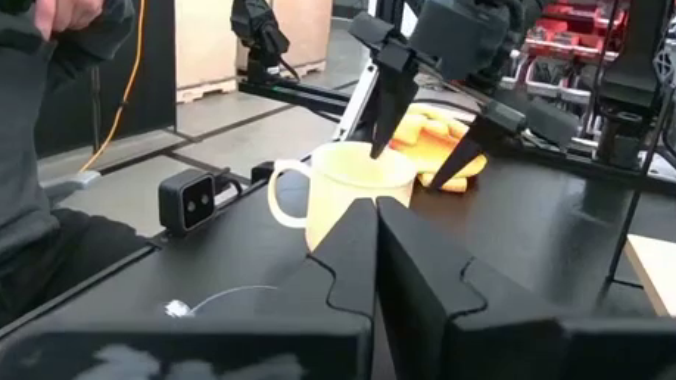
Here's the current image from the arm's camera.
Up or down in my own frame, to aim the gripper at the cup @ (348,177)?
Down.
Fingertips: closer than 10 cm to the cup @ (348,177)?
No.
